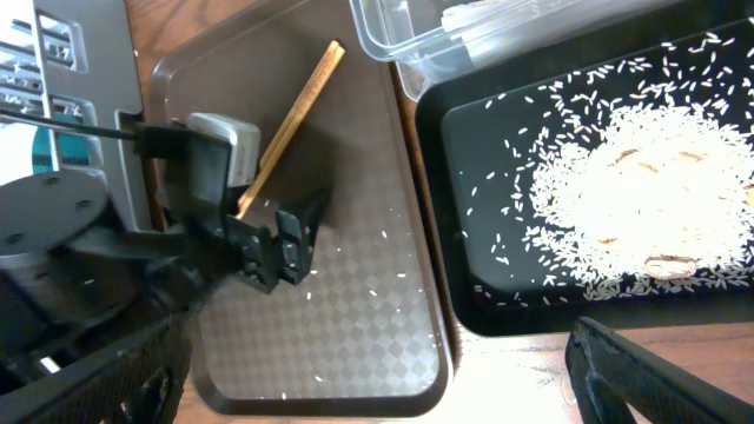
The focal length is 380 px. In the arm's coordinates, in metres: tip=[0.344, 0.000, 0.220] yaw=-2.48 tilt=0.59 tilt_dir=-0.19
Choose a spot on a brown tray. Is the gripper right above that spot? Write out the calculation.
Brown tray: at (352, 342)
Where the gripper would land: (491, 256)
Gap right in the image: about -0.124 m
Gap up in the image: about -0.086 m
Image right, in the arm's axes = (cos(yaw), sin(yaw)) = (cos(-2.48), sin(-2.48)) = (-0.789, -0.614)
Image up, in the arm's axes = (-sin(yaw), cos(yaw)) = (0.614, -0.789)
Move = gap right * image right + gap up * image up = -0.124 * (-0.789, -0.614) + (-0.086) * (0.614, -0.789) = (0.045, 0.144) m
Goal = tip + move = (0.344, 0.000) + (0.045, 0.144) = (0.389, 0.144) m
Distance to move = sqrt(0.045^2 + 0.144^2) = 0.151 m
Lined up (within 0.02 m)? 0.151 >= 0.02, so no
